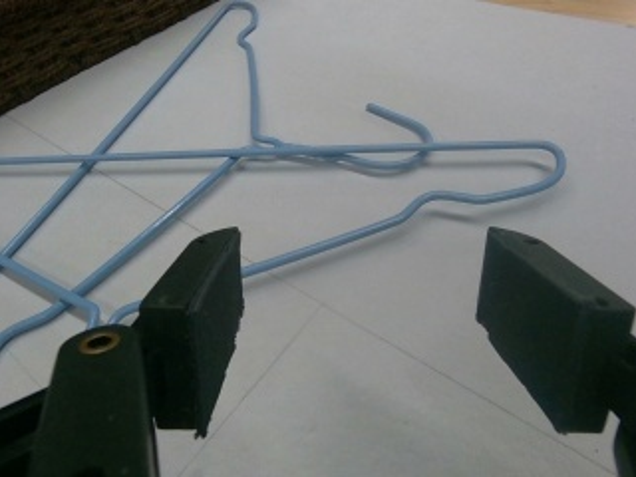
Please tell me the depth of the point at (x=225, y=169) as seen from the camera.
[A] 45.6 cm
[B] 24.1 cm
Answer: [B]
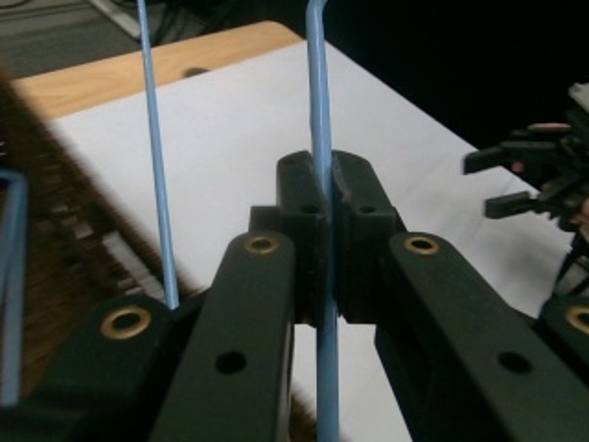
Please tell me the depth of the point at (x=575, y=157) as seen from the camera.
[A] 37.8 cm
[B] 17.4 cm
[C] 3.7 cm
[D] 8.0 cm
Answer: [A]
